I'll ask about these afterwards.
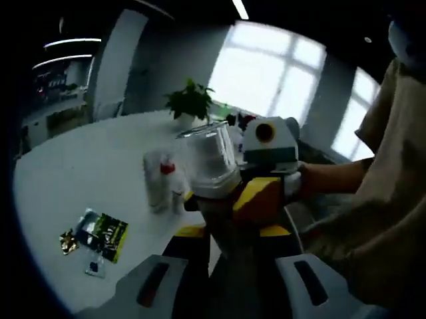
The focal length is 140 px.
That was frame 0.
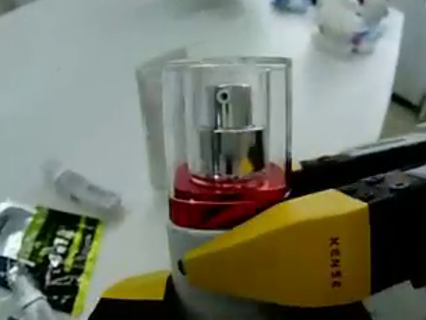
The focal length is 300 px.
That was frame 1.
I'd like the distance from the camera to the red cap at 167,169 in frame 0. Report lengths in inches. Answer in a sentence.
That's 12.7 inches.
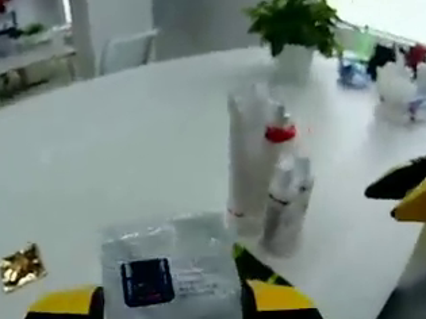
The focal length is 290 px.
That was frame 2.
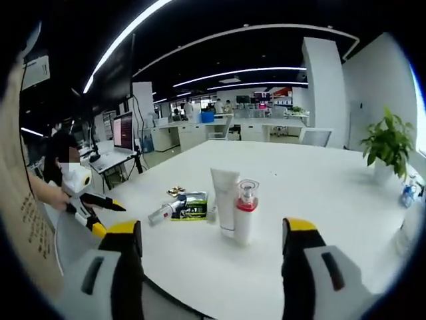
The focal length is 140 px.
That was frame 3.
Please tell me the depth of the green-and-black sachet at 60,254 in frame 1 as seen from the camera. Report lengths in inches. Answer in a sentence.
The depth is 11.3 inches.
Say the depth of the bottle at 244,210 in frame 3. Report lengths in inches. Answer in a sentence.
Its depth is about 9.7 inches.
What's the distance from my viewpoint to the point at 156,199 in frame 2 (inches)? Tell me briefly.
Depth: 16.7 inches.
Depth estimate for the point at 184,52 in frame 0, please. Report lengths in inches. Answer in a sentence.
I'd estimate 79.0 inches.
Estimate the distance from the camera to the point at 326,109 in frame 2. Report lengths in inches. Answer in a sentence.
That's 29.4 inches.
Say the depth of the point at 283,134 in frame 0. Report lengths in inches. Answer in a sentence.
It's 6.8 inches away.
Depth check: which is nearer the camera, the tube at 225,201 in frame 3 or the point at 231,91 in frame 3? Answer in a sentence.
The tube at 225,201 in frame 3 is closer to the camera.
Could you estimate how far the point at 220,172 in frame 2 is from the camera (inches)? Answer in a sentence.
The point at 220,172 in frame 2 sits about 19.1 inches away.
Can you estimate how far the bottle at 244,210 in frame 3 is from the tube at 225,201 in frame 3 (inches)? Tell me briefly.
roughly 2.0 inches
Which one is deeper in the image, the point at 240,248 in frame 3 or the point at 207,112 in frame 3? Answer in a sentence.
That would be the point at 207,112 in frame 3.
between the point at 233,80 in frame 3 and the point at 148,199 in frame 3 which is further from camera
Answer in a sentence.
The point at 233,80 in frame 3 is further.
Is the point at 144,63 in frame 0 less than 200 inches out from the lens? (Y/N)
Y
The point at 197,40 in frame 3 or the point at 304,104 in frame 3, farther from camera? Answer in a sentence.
I think the point at 304,104 in frame 3.
